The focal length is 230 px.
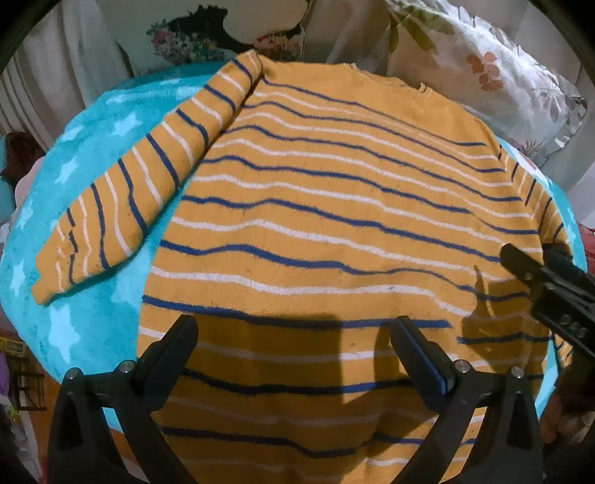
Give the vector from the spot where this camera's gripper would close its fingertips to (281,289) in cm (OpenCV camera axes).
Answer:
(-0.8, -1.0, 1.2)

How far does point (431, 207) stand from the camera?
0.585ft

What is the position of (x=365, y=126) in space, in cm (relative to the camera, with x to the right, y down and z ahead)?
(7.6, -13.3, 21.3)

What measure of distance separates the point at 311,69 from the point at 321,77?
0.031 metres

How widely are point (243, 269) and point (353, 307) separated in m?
0.075

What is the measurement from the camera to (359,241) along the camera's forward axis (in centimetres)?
16.0

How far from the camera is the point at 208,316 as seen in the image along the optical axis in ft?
0.445

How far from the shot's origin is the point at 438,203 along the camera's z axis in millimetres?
181

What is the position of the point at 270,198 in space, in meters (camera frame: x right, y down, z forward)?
(-0.018, -0.038, 0.170)

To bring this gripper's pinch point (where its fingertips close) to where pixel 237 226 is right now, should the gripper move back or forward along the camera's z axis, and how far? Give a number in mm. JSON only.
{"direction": "forward", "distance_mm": 30}

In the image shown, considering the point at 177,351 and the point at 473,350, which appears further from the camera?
the point at 473,350

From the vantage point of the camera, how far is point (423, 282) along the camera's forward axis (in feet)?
0.490

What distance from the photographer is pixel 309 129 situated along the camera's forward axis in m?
0.205

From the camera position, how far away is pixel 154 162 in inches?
7.18

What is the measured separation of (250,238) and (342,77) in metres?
0.271

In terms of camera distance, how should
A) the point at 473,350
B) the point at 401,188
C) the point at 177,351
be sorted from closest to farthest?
the point at 177,351 < the point at 473,350 < the point at 401,188

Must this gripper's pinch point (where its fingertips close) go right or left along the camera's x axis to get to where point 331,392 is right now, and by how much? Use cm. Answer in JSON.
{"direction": "right", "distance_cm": 2.3}

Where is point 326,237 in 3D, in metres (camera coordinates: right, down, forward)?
(0.022, -0.009, 0.159)

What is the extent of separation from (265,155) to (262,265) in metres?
0.101

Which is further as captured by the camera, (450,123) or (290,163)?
(450,123)

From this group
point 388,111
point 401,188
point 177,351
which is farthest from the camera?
point 388,111

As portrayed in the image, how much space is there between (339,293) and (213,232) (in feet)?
0.322

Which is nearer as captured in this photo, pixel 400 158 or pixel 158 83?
pixel 400 158

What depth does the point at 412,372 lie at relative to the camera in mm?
82

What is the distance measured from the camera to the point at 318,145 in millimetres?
198

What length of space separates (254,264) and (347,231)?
0.069 meters

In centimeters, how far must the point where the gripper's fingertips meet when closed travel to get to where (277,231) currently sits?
5.6
